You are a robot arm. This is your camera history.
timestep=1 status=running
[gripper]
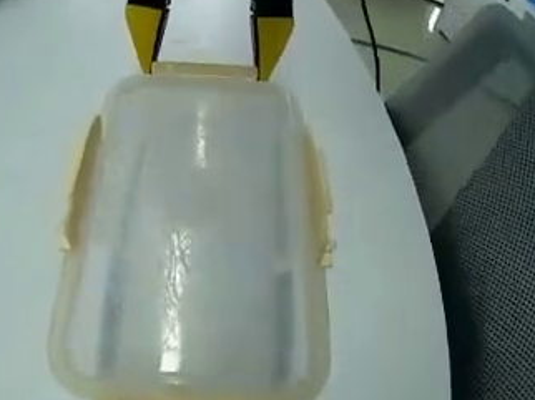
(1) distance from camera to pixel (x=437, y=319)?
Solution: 226 millimeters.
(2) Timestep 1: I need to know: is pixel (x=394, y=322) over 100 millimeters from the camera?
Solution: Yes.
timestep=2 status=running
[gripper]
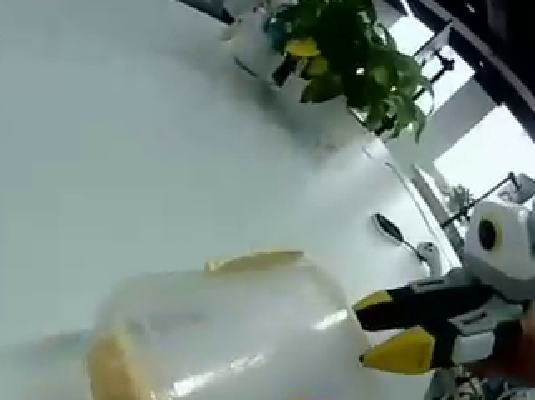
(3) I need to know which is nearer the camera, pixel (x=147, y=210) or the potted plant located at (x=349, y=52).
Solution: Pixel (x=147, y=210).
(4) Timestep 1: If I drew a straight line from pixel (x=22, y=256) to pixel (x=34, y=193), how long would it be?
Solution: 54 millimeters.
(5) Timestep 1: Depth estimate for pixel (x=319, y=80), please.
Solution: 344 millimeters.
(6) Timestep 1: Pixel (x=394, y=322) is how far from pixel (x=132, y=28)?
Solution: 242 millimeters.
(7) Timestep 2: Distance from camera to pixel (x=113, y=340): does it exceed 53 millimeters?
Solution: Yes.
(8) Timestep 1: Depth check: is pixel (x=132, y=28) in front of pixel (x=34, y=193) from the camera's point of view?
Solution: Yes.
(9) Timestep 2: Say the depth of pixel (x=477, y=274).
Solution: 264 millimeters.
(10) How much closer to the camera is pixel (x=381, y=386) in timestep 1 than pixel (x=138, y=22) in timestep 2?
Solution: 378 millimeters.
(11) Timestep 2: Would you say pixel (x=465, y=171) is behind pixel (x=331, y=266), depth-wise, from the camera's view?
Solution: Yes.
